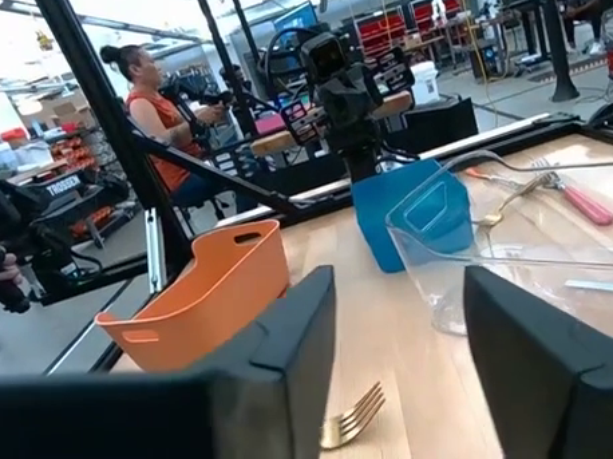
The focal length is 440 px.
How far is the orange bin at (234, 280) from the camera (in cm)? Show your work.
True size ≈ 19.9 cm
Edge pixels: (127, 354), (280, 236)
Apparent size = √((280 − 127)² + (354 − 236)²) = 193 px
Depth = focal length × true size ÷ apparent size = 440 × 19.9 ÷ 193 = 45.4 cm
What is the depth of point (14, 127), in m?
3.916
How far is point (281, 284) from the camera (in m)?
0.526
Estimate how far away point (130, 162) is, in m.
0.740
